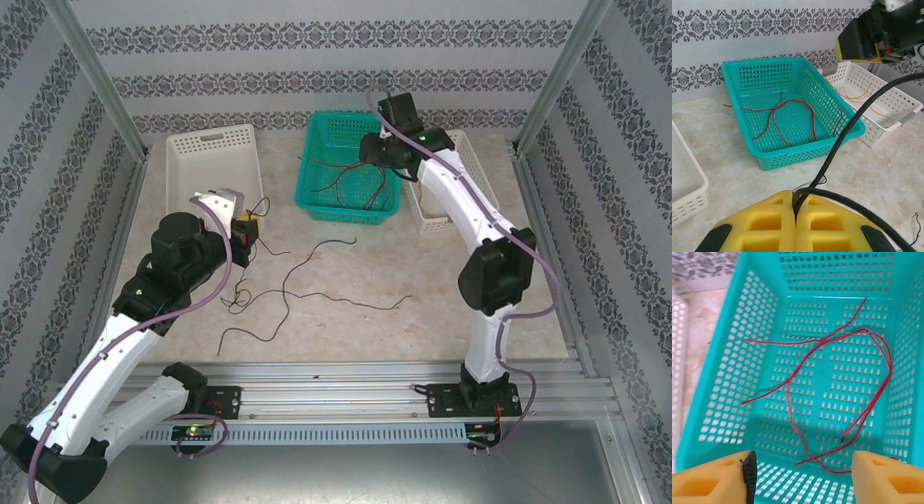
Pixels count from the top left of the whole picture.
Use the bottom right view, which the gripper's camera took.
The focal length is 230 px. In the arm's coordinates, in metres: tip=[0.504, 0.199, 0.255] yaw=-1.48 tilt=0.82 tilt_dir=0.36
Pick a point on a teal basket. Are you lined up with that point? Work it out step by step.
Teal basket: at (728, 397)
Spot straight below the gripper: (850, 456)
Offset right in the picture ≈ -0.156 m
Offset up in the picture ≈ 0.078 m
Picture right, in the arm's axes = (cos(yaw), sin(yaw)) = (cos(-1.48), sin(-1.48)) = (0.091, -0.996)
Picture up, in the arm's axes = (-sin(yaw), cos(yaw)) = (0.996, 0.091)
Move = offset right × picture right + offset up × picture up = -0.156 × (0.091, -0.996) + 0.078 × (0.996, 0.091) = (0.063, 0.162) m
New position = tip + move = (0.504, 0.199) + (0.063, 0.162) = (0.567, 0.361) m
Distance to move = √(0.063² + 0.162²) = 0.174 m
Lined up (within 0.02 m)? 0.174 ≥ 0.02, so no
